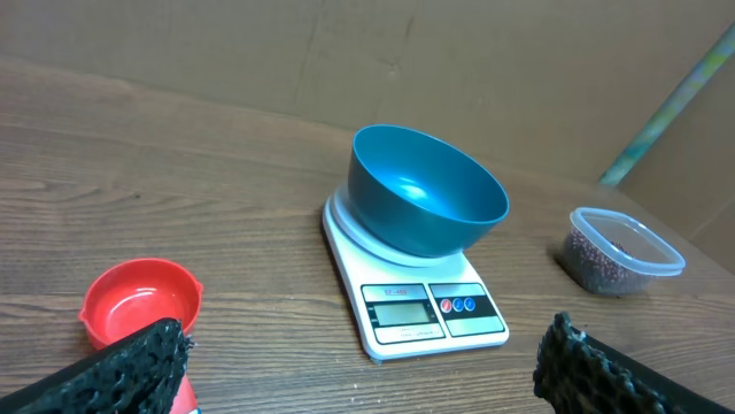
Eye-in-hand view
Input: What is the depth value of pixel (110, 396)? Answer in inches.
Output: I'd say 2.8 in.
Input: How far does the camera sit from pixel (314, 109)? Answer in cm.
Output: Estimated at 61.9 cm.
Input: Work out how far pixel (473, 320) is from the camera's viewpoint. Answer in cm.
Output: It's about 34.7 cm away.
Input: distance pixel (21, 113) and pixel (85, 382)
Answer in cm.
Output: Roughly 45.4 cm.
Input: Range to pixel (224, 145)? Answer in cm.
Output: Roughly 46.4 cm.
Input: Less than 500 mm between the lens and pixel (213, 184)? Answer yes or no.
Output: Yes
